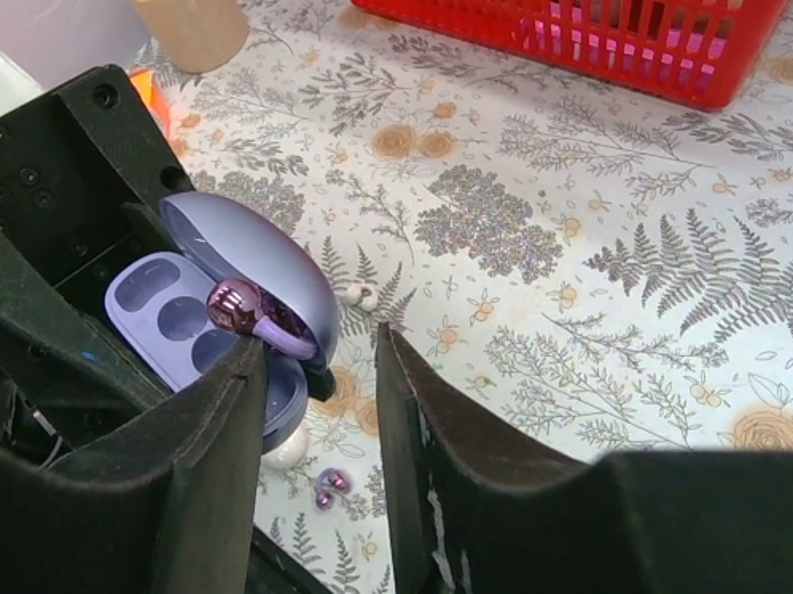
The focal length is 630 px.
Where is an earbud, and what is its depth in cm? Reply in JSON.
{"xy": [239, 306], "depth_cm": 14.2}
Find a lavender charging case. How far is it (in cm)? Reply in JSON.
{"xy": [155, 301], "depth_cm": 16.6}
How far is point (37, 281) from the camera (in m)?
0.17
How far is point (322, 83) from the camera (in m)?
0.64
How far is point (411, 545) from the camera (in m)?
0.09
